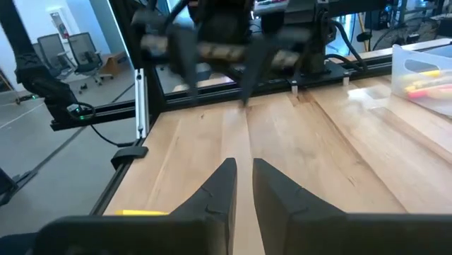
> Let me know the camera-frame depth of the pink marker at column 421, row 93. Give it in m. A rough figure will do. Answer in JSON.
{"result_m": 0.35}
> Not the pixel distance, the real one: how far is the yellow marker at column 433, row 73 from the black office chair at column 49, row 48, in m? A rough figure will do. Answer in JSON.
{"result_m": 4.61}
